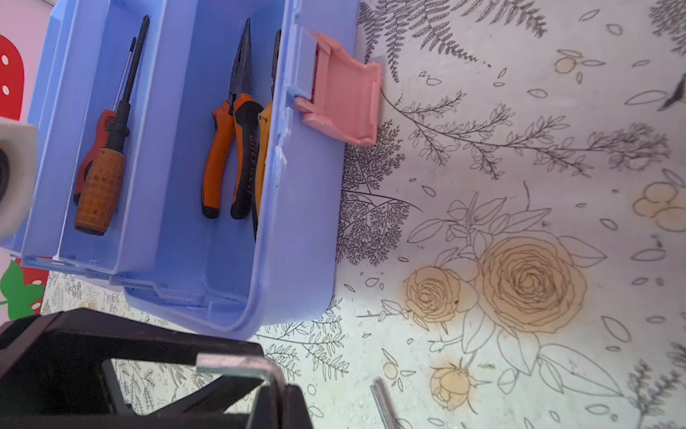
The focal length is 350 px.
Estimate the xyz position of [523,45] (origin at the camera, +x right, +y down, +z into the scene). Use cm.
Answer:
(8.5, -7.7, 18.7)

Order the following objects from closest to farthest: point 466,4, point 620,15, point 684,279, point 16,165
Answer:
1. point 16,165
2. point 684,279
3. point 620,15
4. point 466,4

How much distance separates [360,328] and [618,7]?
182mm

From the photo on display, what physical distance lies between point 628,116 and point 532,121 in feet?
0.104

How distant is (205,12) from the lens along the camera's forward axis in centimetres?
27.1

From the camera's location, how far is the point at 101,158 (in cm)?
24.5

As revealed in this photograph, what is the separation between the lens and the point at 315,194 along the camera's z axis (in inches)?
7.72

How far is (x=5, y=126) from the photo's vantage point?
0.074 meters

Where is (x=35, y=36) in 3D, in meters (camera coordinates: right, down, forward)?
(-0.587, -0.321, 0.570)

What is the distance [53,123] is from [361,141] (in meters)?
0.224

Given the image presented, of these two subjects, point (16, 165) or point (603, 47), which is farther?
point (603, 47)

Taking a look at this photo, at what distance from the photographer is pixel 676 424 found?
0.457 ft

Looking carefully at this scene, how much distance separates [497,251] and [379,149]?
0.085 meters

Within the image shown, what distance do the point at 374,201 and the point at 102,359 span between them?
0.157m

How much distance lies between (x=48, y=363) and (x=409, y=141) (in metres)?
0.195

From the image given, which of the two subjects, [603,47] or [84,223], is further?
[84,223]

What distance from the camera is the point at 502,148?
184 millimetres

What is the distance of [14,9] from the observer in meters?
0.540

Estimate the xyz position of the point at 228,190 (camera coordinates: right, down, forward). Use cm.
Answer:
(-10.1, -1.9, 29.2)

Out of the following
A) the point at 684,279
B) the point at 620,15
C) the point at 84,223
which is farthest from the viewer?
the point at 84,223

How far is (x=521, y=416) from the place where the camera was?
161 millimetres

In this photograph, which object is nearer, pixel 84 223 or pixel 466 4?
pixel 466 4

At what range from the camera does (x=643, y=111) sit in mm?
159
